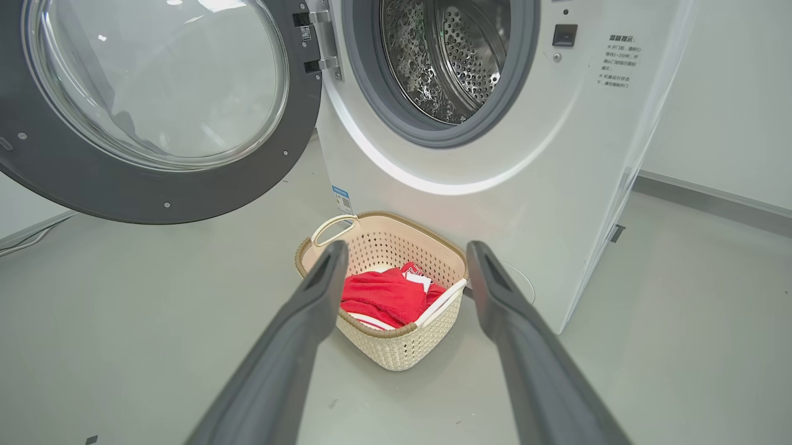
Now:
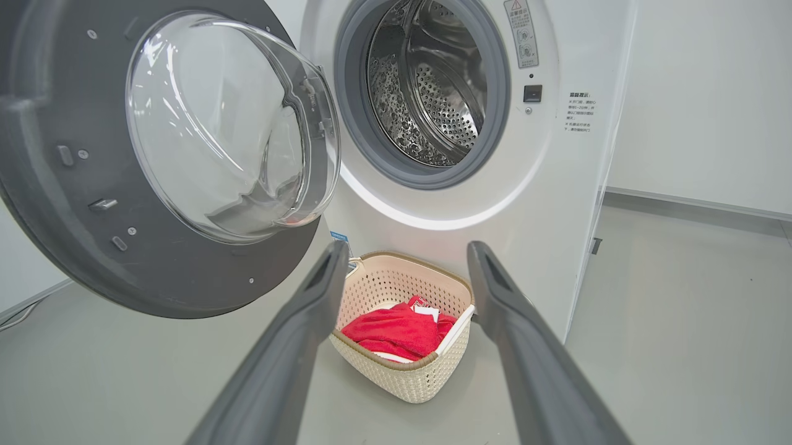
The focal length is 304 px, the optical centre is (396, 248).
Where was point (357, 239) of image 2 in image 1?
[357, 196]
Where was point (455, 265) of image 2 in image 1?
[453, 234]
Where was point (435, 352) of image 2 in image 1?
[415, 323]
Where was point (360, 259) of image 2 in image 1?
[356, 218]
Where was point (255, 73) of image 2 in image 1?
out of view
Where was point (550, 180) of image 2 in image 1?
[572, 146]
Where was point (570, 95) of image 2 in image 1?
[610, 38]
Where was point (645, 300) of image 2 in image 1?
[660, 298]
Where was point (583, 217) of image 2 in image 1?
[603, 195]
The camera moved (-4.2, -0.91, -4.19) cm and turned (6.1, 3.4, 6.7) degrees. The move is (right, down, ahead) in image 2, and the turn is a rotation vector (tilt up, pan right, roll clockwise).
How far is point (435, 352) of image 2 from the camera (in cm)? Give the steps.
Same point in image 1: (415, 323)
Lens distortion: small
Without the rotation = (415, 323) rotated by (-6.1, -3.4, -6.7) degrees = (408, 356)
Shift in x = 408 − 435 = -27 px
Pixels from centre = 408 − 396 = 12 px
Depth = (focal length × move right − pixels from centre × move ahead) ÷ shift = (304 × (-4.2) − 12 × (-4.19)) ÷ (-27) = (-1276.8 − (-50.28)) ÷ (-27) = -1226.52 ÷ (-27) = 45.4 cm
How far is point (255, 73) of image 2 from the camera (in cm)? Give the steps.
Same point in image 1: out of view, so can't triangulate
Depth by eye ≈ 33.4 cm
